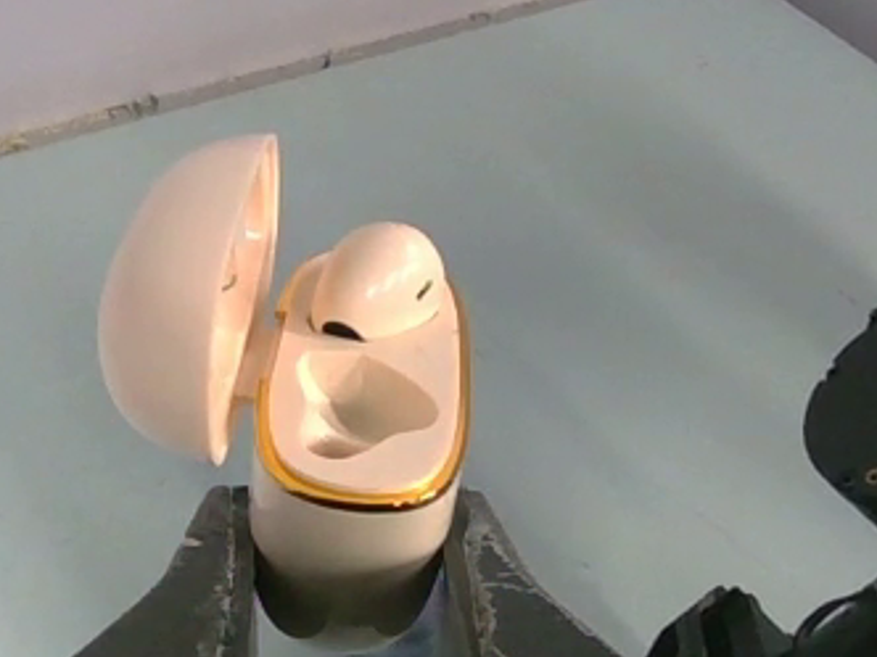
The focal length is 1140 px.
Pushing it away from the image centre, which direction does the domed hinged lid go: right or left? Return JSON.
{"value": "left"}
If the robot exchanged the positions of the domed hinged lid and the earbud at column 381, row 278, would the domed hinged lid appear on the right or left of the earbud at column 381, row 278? Return JSON.
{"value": "right"}
